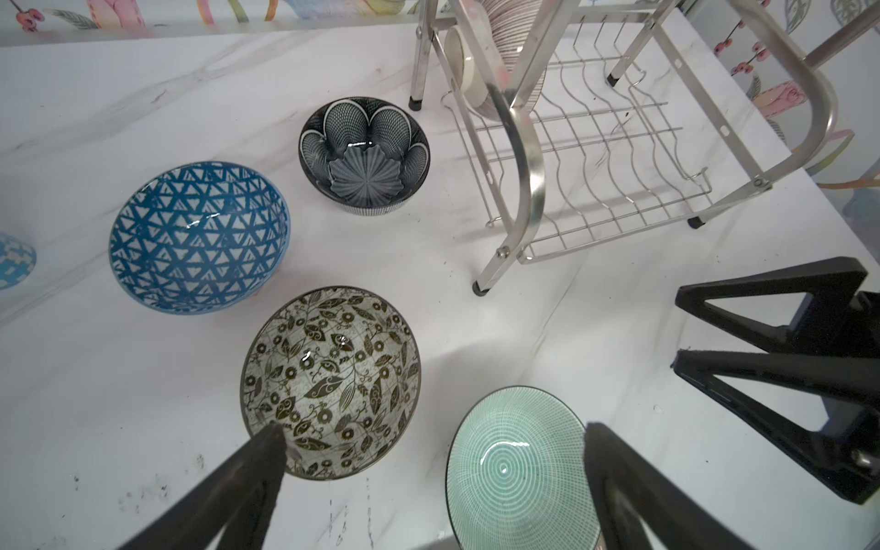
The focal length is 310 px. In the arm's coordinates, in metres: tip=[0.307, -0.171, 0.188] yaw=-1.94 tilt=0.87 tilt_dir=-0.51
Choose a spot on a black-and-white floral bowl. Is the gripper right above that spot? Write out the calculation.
Black-and-white floral bowl: pixel (331, 381)
Spot straight below the gripper: (402, 422)
Offset right in the picture: about -0.057 m
Offset up in the picture: about 0.027 m
Picture right, in the arm's axes = (cos(yaw), sin(yaw)) = (cos(-1.94), sin(-1.94)) = (-0.361, -0.933)
Picture up, in the arm's axes = (-sin(yaw), cos(yaw)) = (0.933, -0.361)
Move = offset right * picture right + offset up * picture up = -0.057 * (-0.361, -0.933) + 0.027 * (0.933, -0.361) = (0.046, 0.043) m
Goal = tip + move = (0.307, -0.171) + (0.046, 0.043) = (0.353, -0.128) m
Length of the move = sqrt(0.046^2 + 0.043^2) = 0.063 m
Lined up (within 0.02 m)? 0.063 >= 0.02, so no
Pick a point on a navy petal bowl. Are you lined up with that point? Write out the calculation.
Navy petal bowl: pixel (365, 154)
Spot straight below the gripper: (402, 422)
Offset right in the picture: about -0.045 m
Offset up in the picture: about 0.236 m
Picture right, in the arm's axes = (cos(yaw), sin(yaw)) = (cos(-1.94), sin(-1.94)) = (-0.361, -0.933)
Picture up, in the arm's axes = (-sin(yaw), cos(yaw)) = (0.933, -0.361)
Move = offset right * picture right + offset up * picture up = -0.045 * (-0.361, -0.933) + 0.236 * (0.933, -0.361) = (0.236, -0.043) m
Goal = tip + move = (0.307, -0.171) + (0.236, -0.043) = (0.543, -0.214) m
Length of the move = sqrt(0.236^2 + (-0.043)^2) = 0.240 m
Lined up (within 0.02 m)? 0.240 >= 0.02, so no
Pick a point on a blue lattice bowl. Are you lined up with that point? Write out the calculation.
Blue lattice bowl: pixel (198, 234)
Spot straight below the gripper: (402, 422)
Offset right in the picture: about -0.179 m
Offset up in the picture: about 0.139 m
Picture right, in the arm's axes = (cos(yaw), sin(yaw)) = (cos(-1.94), sin(-1.94)) = (-0.361, -0.933)
Picture up, in the arm's axes = (-sin(yaw), cos(yaw)) = (0.933, -0.361)
Move = offset right * picture right + offset up * picture up = -0.179 * (-0.361, -0.933) + 0.139 * (0.933, -0.361) = (0.194, 0.117) m
Goal = tip + move = (0.307, -0.171) + (0.194, 0.117) = (0.501, -0.054) m
Length of the move = sqrt(0.194^2 + 0.117^2) = 0.227 m
Lined up (within 0.02 m)? 0.227 >= 0.02, so no
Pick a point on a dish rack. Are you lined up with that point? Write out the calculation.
Dish rack: pixel (525, 161)
Spot straight below the gripper: (402, 422)
Offset right in the picture: about 0.062 m
Offset up in the picture: about 0.137 m
Picture right, in the arm's axes = (cos(yaw), sin(yaw)) = (cos(-1.94), sin(-1.94)) = (-0.361, -0.933)
Picture up, in the arm's axes = (-sin(yaw), cos(yaw)) = (0.933, -0.361)
Move = offset right * picture right + offset up * picture up = 0.062 * (-0.361, -0.933) + 0.137 * (0.933, -0.361) = (0.105, -0.107) m
Goal = tip + move = (0.307, -0.171) + (0.105, -0.107) = (0.412, -0.278) m
Length of the move = sqrt(0.105^2 + (-0.107)^2) = 0.150 m
Lined up (within 0.02 m)? 0.150 >= 0.02, so no
